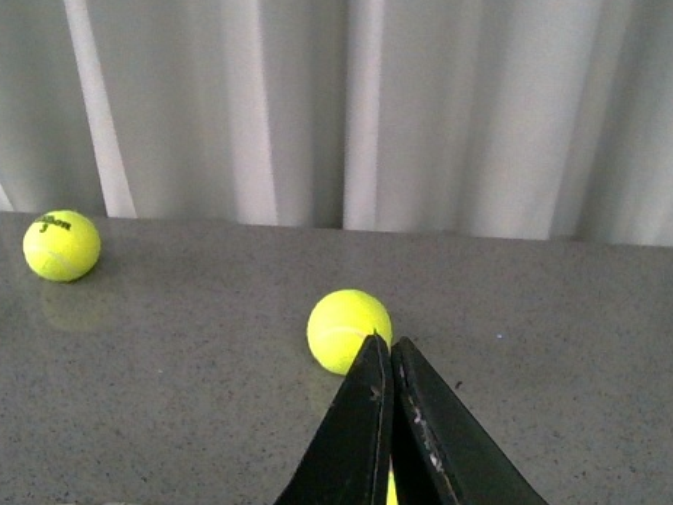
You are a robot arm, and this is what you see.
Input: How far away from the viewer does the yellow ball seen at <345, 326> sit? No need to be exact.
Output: 18 in
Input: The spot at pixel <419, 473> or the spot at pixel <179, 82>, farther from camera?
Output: the spot at pixel <179, 82>
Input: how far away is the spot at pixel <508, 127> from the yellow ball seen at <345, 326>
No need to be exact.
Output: 12 in
